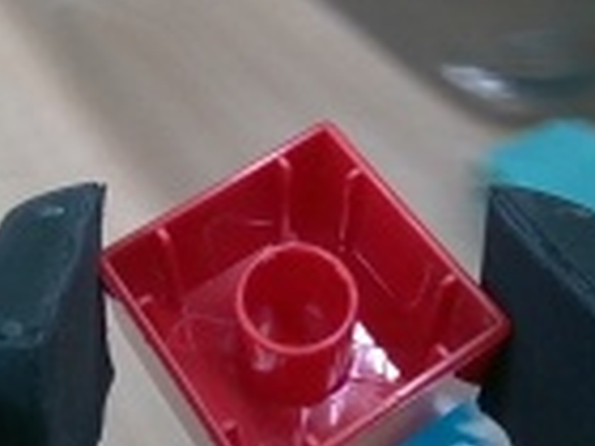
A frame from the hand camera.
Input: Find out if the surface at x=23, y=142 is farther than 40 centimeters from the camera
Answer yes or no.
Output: No
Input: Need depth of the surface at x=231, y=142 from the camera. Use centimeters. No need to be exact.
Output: I'd estimate 20 centimeters.
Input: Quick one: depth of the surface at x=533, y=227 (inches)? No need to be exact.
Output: Estimated at 4 inches.
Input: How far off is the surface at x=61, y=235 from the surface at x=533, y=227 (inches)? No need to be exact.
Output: Roughly 2 inches.
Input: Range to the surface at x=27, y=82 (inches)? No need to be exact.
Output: The surface at x=27, y=82 sits about 9 inches away.
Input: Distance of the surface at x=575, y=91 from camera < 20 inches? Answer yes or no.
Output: Yes
